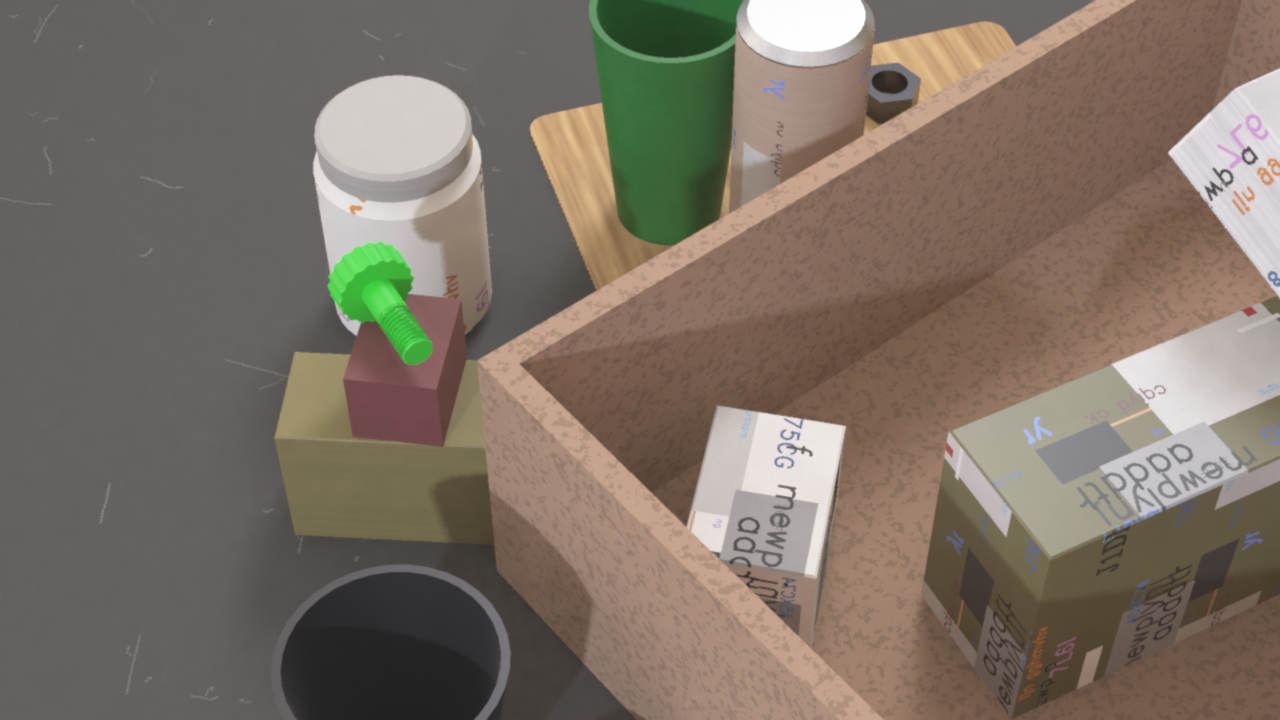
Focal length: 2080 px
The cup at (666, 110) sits eight hundred thirty-three millimetres from the camera.
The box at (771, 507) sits seven hundred twenty-five millimetres from the camera.
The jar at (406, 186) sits seven hundred eighty-nine millimetres from the camera.
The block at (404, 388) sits seven hundred thirty millimetres from the camera.
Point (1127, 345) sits eight hundred fifty-eight millimetres from the camera.
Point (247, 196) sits nine hundred twenty-four millimetres from the camera.
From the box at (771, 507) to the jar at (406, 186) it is one hundred ninety millimetres.
